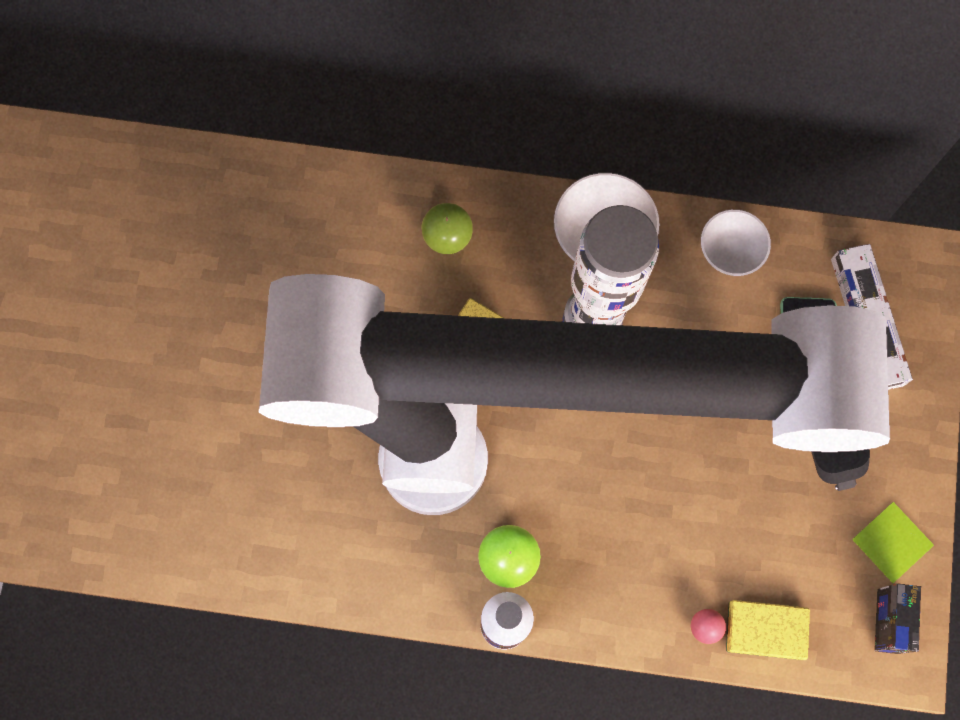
The ball at <708, 626> is how far from the spot at pixel <50, 65> (m)? Round it. Digits only. 1.3
Checking: how far is the tile at <893, 542> from my camera right now (m)? Round it. Digits only. 1.7
Tell me the distance from the viewpoint to the sponge at <768, 630>. Report lengths in m. Round it. Digits only. 1.7
